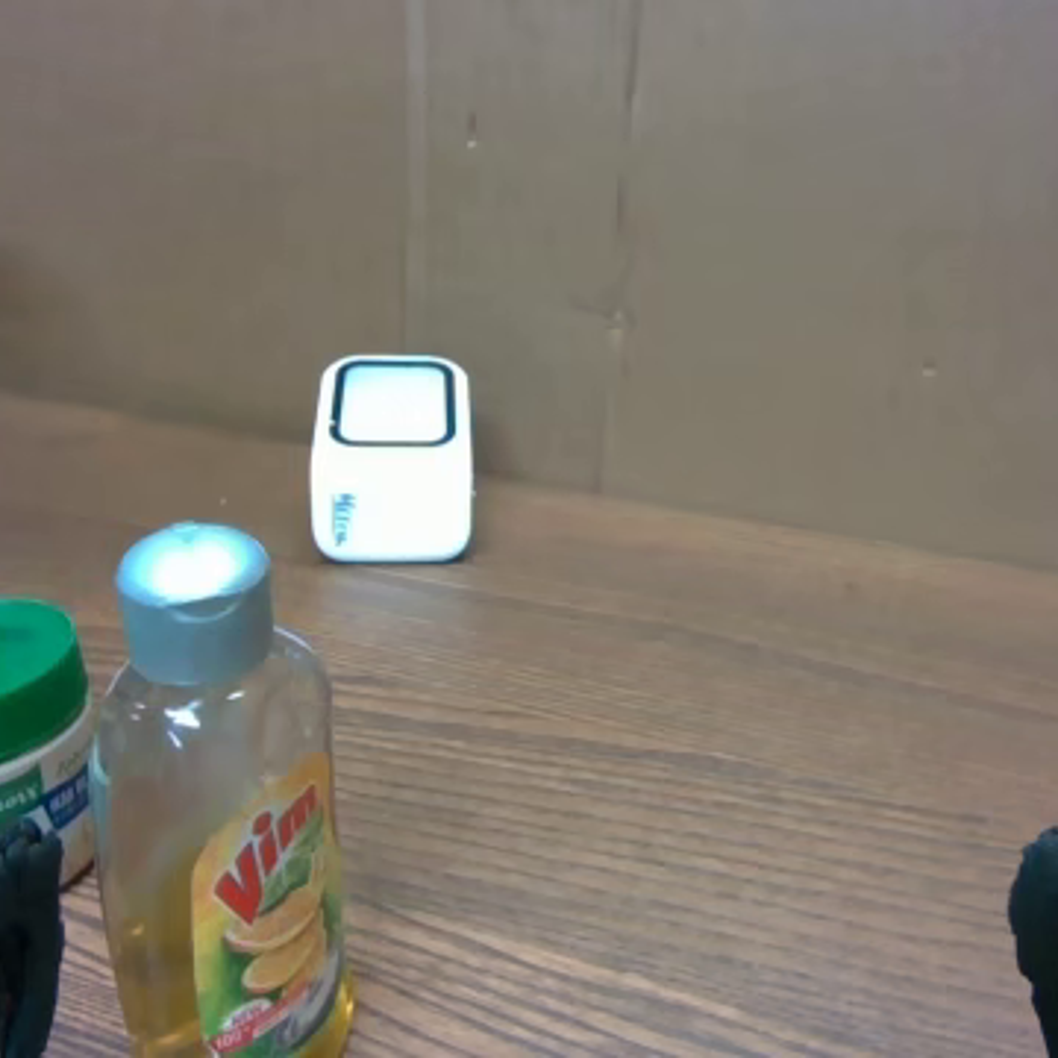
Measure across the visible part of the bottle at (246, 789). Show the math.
Real span: about 5.3 cm
Endpoints: (95, 800), (330, 783)
Span in the image = sqrt((330 - 95)^2 + (800 - 783)^2) = 236 px
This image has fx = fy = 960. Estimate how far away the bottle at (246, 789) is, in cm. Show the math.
Depth = focal length * real span / span in the image = 960 * 5.3 / 236 = 21.6 cm
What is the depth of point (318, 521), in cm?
53.5
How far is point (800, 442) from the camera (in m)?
0.60
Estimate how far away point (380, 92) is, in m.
0.60
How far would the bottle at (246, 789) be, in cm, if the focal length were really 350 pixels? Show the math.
Depth = focal length * real span / span in the image = 350 * 5.3 / 236 = 7.9 cm
